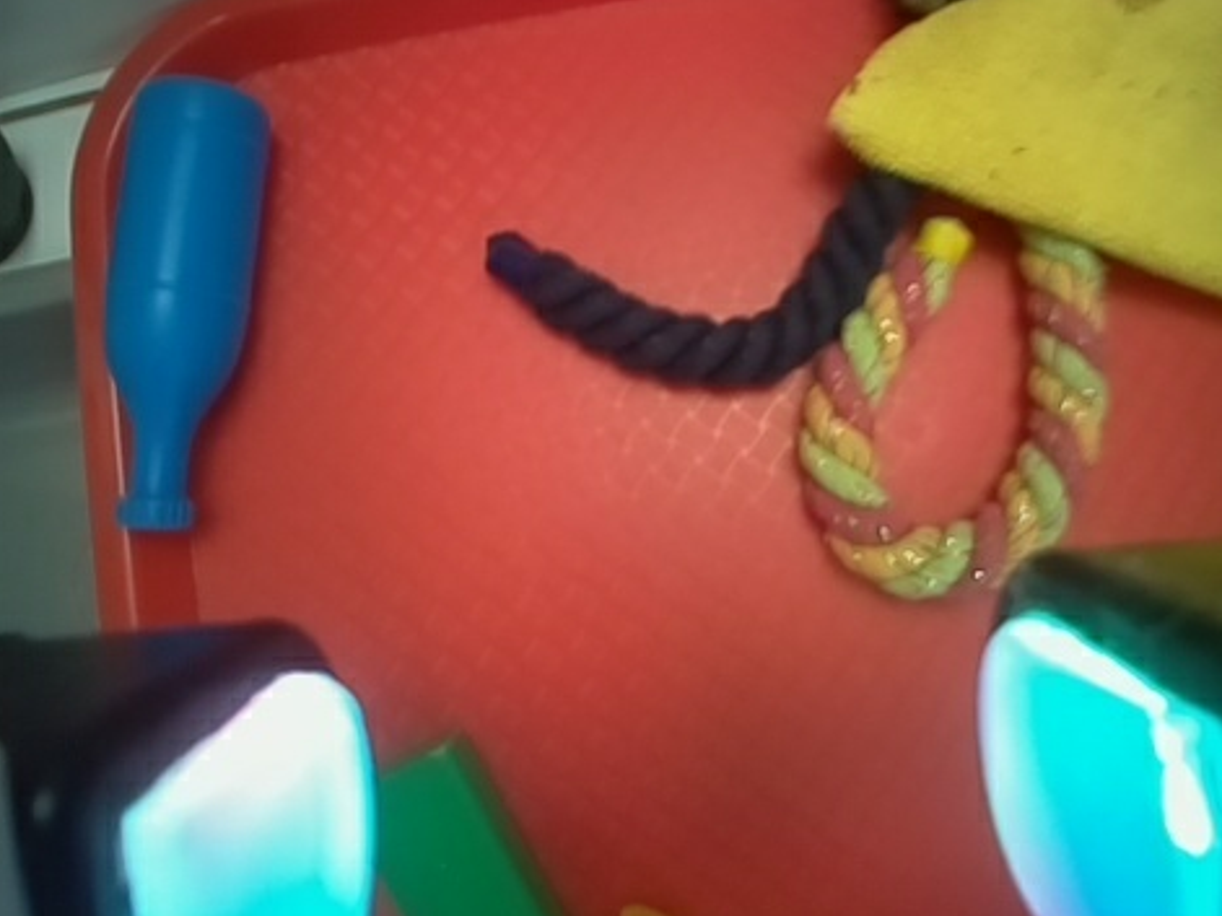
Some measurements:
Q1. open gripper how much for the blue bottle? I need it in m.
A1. ~0.032m

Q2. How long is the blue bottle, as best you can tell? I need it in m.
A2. ~0.112m

